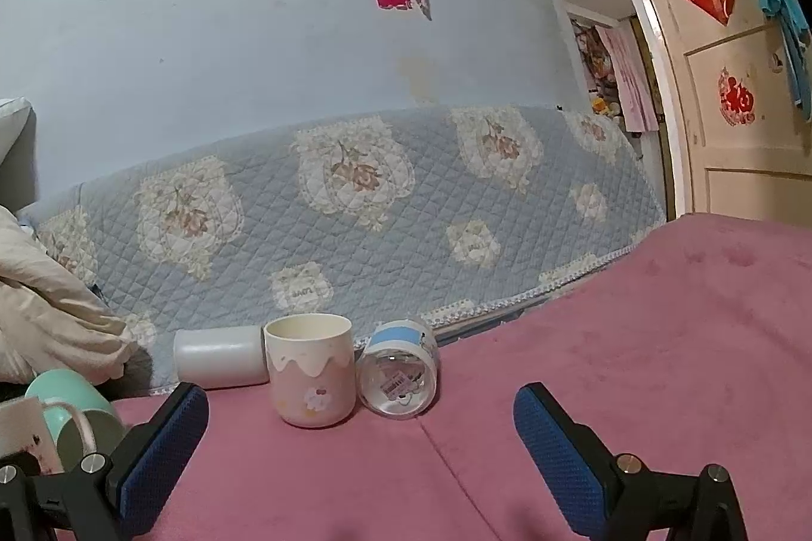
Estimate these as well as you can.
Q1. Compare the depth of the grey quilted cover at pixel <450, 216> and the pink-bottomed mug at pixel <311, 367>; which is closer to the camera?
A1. Looks like the pink-bottomed mug.

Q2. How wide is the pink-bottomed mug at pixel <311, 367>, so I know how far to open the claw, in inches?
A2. I'd put it at 2.9 in.

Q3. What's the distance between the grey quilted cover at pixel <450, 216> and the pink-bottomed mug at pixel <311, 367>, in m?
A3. Roughly 0.387 m in a straight line.

